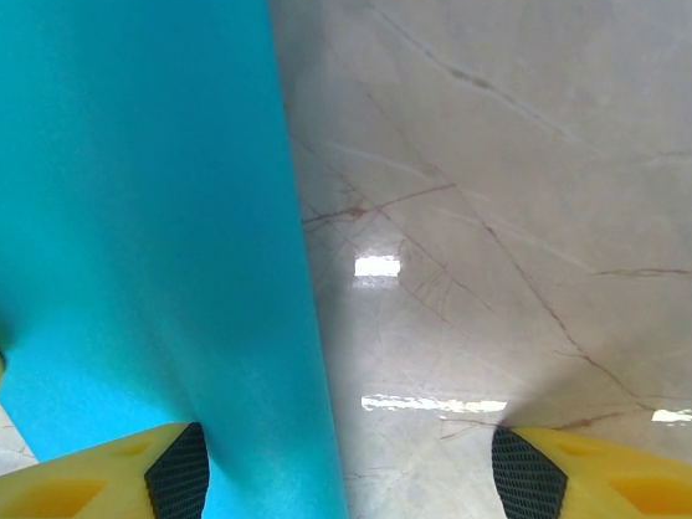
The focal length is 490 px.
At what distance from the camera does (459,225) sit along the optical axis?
0.224ft

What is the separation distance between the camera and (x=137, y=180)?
7.2 centimetres

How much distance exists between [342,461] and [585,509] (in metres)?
0.053

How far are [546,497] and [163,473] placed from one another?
58 mm

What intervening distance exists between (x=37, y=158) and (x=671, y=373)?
10.2cm

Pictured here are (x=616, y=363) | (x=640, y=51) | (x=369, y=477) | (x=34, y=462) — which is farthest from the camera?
(x=34, y=462)

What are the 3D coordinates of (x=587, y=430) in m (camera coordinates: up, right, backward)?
(-0.030, 0.042, -0.084)

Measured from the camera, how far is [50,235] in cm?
8.2

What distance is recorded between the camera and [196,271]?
79 millimetres

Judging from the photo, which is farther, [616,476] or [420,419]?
[420,419]

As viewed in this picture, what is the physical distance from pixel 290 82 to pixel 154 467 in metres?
0.058

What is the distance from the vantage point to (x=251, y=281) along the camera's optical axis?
0.077m

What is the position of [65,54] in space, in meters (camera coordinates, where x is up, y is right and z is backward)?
(0.027, -0.037, -0.065)

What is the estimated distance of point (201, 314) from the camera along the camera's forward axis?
0.272ft

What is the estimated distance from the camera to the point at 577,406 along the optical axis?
8.1 cm

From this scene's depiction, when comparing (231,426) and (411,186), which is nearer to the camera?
(411,186)

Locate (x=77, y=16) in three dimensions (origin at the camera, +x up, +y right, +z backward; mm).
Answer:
(31, -34, -62)

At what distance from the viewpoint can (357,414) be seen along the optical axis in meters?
0.094

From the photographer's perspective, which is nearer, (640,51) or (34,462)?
(640,51)

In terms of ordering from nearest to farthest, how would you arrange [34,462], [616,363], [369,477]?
[616,363]
[369,477]
[34,462]

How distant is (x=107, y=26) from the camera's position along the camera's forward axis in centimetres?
6.1

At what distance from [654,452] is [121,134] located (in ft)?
0.329
